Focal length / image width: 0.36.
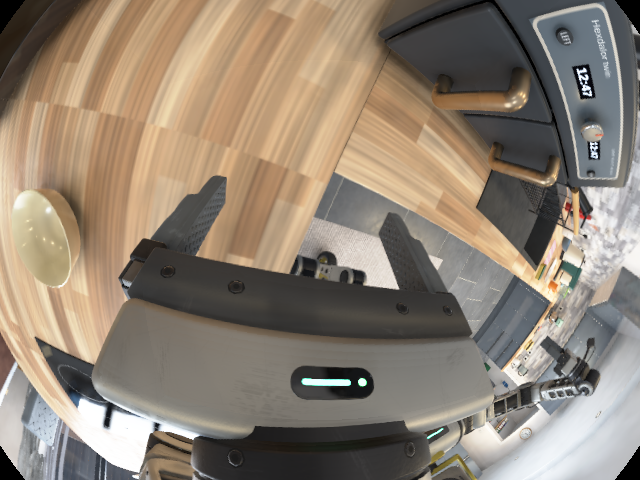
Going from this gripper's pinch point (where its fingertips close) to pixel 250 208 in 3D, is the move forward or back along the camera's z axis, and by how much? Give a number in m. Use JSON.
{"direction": "forward", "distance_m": 0.138}

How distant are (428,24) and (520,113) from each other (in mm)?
168

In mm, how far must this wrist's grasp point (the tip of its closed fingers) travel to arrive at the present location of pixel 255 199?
158

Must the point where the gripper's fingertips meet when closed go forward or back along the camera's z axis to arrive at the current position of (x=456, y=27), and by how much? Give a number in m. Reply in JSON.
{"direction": "back", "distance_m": 0.025}

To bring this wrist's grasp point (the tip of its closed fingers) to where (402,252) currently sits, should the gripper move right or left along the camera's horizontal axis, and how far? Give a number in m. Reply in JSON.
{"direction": "right", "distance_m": 0.056}

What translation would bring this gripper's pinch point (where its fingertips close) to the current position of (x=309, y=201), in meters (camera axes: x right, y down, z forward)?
(-0.006, -0.030, 0.161)

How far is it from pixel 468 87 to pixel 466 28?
114 mm

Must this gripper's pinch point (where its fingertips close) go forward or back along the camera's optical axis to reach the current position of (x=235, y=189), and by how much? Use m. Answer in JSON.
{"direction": "forward", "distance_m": 0.122}

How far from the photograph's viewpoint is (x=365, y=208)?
4.634 feet

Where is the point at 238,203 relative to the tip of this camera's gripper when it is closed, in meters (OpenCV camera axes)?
(-0.097, -0.025, 0.130)

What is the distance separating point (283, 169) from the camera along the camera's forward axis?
282 mm

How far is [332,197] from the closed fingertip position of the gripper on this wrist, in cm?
118.5

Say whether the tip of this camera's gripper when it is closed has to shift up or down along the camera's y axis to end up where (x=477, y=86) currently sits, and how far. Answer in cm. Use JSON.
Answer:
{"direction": "up", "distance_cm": 17.8}

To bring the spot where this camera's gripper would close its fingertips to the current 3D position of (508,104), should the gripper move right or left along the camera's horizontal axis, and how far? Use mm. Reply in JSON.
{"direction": "right", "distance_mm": 194}

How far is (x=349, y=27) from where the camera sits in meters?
0.217

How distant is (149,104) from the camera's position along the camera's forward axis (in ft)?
0.618

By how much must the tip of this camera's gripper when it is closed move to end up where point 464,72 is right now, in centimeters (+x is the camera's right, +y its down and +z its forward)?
(18.8, -18.6, 4.0)

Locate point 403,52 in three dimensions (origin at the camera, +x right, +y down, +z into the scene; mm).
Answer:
(111, -249, 218)

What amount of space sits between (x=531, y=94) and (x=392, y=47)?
0.187 meters

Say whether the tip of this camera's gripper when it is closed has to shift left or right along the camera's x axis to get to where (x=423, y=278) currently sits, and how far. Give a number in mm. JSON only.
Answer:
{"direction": "right", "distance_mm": 60}
